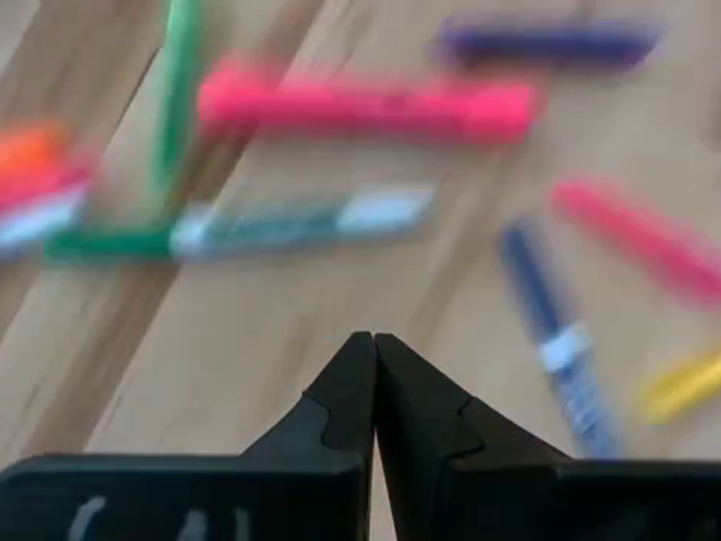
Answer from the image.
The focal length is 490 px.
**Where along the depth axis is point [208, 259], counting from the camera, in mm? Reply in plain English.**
Roughly 178 mm.

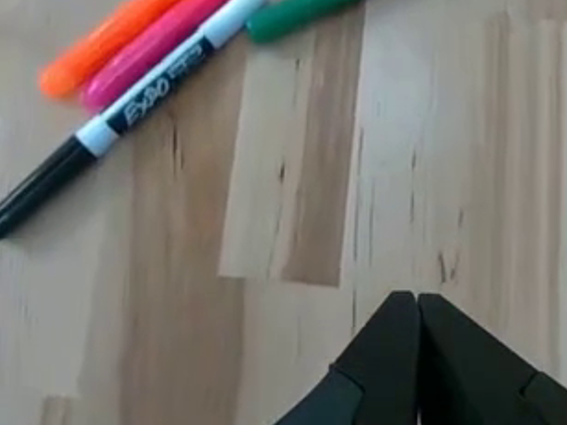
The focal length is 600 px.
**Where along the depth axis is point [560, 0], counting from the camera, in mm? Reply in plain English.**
Roughly 226 mm.

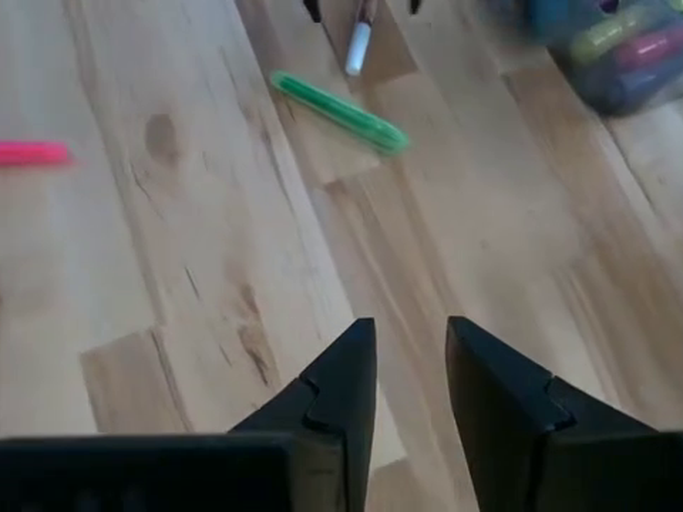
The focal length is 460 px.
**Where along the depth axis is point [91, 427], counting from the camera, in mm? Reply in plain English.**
Roughly 222 mm.

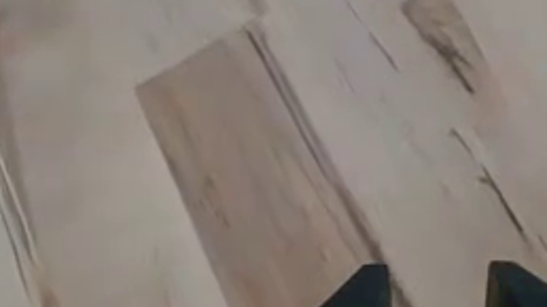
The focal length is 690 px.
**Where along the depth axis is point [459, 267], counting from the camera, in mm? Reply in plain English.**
Roughly 163 mm.

